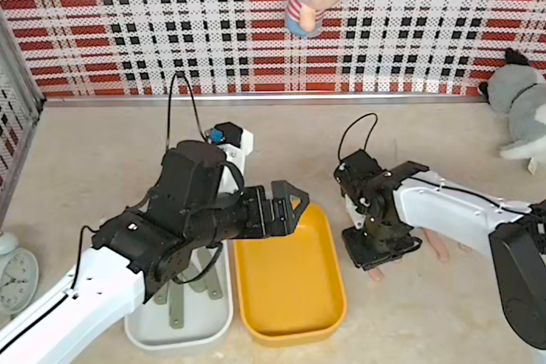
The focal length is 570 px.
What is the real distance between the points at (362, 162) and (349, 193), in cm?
5.0
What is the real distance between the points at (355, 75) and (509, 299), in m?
0.771
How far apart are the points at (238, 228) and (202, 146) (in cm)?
11.6
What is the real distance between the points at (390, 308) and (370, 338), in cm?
6.5
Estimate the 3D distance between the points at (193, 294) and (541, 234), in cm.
57.0
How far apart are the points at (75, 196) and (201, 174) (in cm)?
59.6
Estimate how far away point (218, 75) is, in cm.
126.0
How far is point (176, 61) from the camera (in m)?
1.228
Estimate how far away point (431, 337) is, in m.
0.902
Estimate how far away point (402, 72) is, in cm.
126.3
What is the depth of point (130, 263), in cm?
54.2
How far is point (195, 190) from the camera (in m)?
0.607
